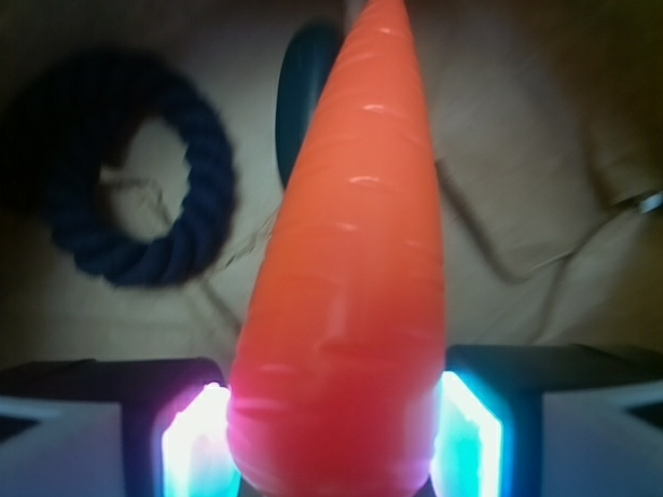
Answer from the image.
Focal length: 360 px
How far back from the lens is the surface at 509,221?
151 mm
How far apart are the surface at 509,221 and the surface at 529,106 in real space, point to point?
54 mm
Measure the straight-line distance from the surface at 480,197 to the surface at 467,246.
22 mm
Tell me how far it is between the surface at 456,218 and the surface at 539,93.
70 mm
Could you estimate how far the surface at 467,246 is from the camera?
150 mm
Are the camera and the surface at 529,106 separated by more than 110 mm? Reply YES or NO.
YES
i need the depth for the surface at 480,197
153 mm
